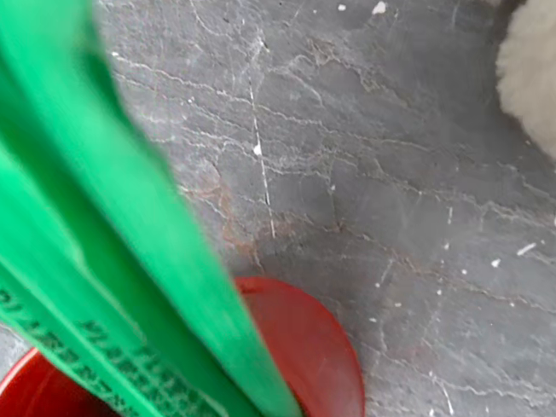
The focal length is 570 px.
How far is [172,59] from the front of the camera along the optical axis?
10.08 inches

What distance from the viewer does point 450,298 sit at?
9.10 inches

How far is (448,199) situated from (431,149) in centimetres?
2.1

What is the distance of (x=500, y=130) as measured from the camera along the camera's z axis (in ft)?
0.753

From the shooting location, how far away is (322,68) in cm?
24.4

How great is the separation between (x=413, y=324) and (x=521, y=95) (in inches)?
3.69

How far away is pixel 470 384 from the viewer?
229 millimetres

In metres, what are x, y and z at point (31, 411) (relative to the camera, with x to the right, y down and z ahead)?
(-0.063, 0.048, 0.153)

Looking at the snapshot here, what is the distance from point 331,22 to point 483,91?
70 millimetres

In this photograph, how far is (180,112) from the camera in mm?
254

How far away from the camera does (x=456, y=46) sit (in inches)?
9.20

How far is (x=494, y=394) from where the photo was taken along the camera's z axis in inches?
8.93

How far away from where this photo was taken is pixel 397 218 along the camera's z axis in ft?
0.774

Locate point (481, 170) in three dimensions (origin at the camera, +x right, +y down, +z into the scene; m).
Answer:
(0.083, -0.015, 0.230)

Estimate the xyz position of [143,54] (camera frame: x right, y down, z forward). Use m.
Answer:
(-0.060, -0.066, 0.259)
